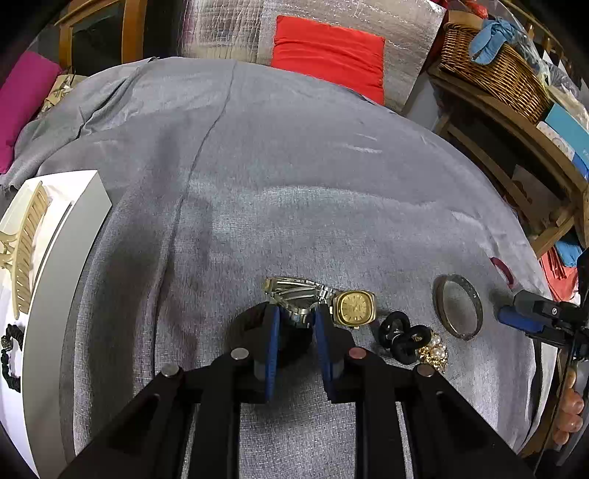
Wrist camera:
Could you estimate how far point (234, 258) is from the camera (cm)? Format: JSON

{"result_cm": 15.8}

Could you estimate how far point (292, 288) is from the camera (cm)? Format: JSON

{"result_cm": 13.9}

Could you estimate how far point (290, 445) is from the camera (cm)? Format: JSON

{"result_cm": 8.8}

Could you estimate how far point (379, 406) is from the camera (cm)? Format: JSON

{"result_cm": 5.2}

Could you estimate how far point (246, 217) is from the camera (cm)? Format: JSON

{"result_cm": 18.2}

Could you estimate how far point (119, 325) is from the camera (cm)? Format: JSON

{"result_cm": 9.7}

